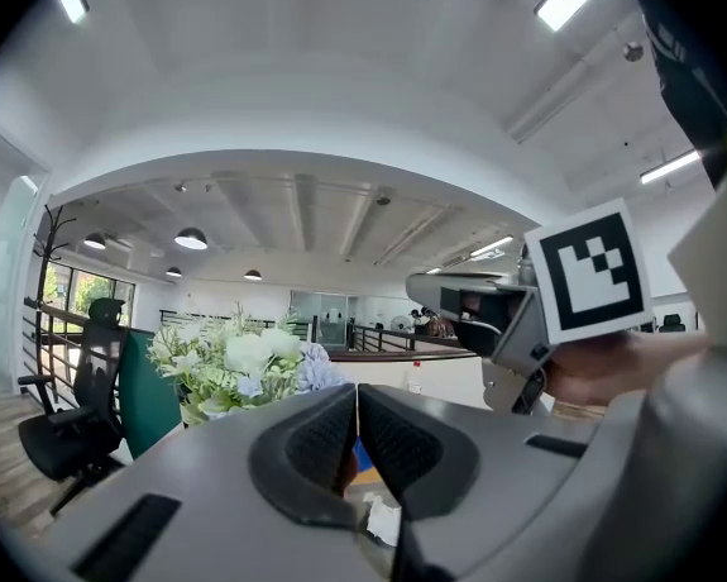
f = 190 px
What's the distance from my viewpoint to the spot at pixel column 410, row 238?

Approximately 4.48 meters

Depth estimate for the spot at pixel column 262, row 224, please.

Approximately 4.06 meters

Say how much deeper the spot at pixel column 498, row 163 sits than the spot at pixel column 299, row 134.

Approximately 0.50 meters

Depth to the spot at pixel column 367, row 233, please.

Approximately 4.53 meters

Ranking the spot at pixel column 225, row 292 and the spot at pixel column 328, row 128 by distance from the camera, which comes out farther?

The spot at pixel column 225, row 292

